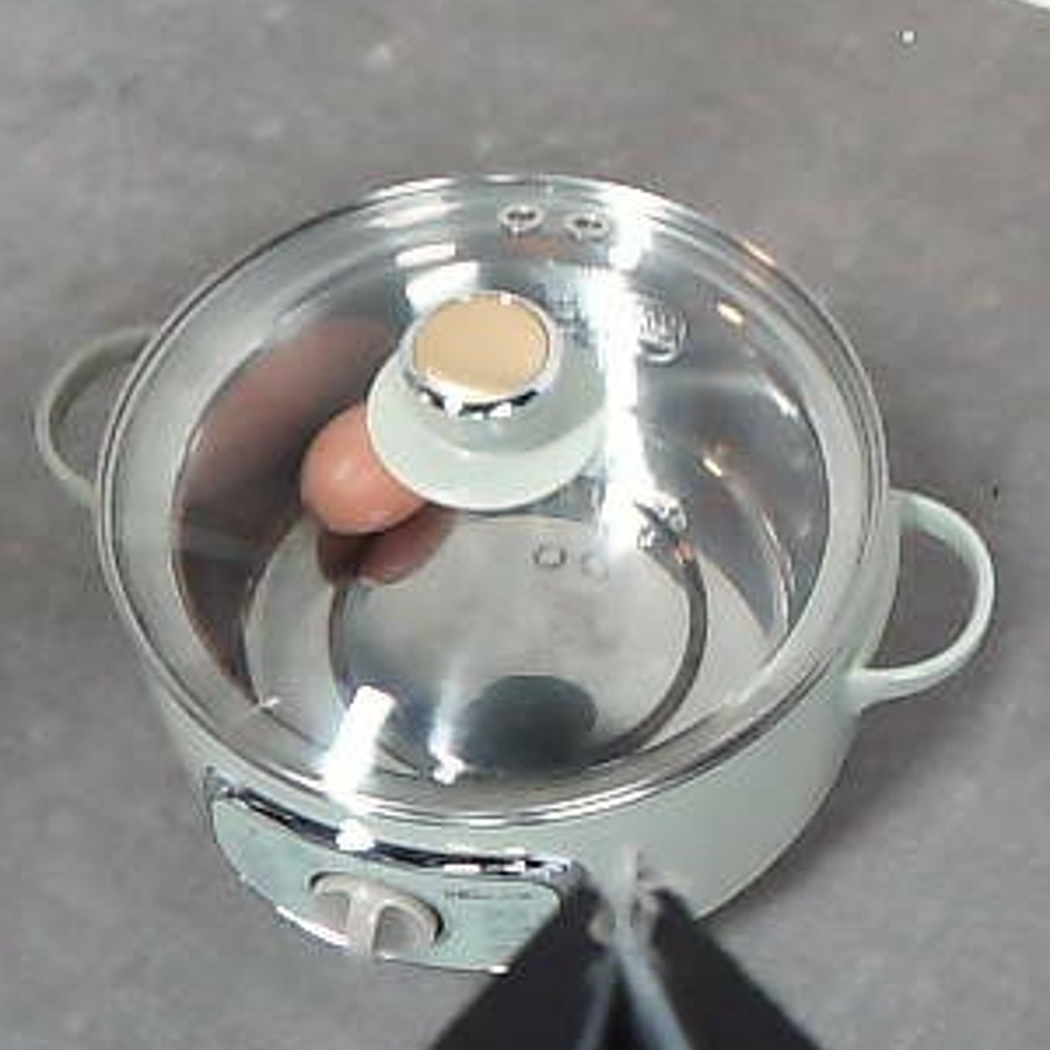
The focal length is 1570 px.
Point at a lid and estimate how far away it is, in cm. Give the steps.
Pixel: (575, 435)
Edges: (103, 500), (880, 500)
Apparent span = 880 − 103 = 777 px
Real span ≈ 23.5 cm
Distance from the camera = focal length × real span ÷ apparent span = 1570 × 23.5 ÷ 777 = 47.5 cm
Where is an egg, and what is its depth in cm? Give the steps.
Pixel: (348, 488)
Edges: (319, 433), (382, 530)
Apparent span = √((382 − 319)² + (530 − 433)²) = 116 px
Real span ≈ 4.0 cm
Distance from the camera = focal length × real span ÷ apparent span = 1570 × 4.0 ÷ 116 = 54.1 cm
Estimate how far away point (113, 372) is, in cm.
54.3
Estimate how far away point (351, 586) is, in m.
0.574
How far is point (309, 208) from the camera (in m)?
0.723
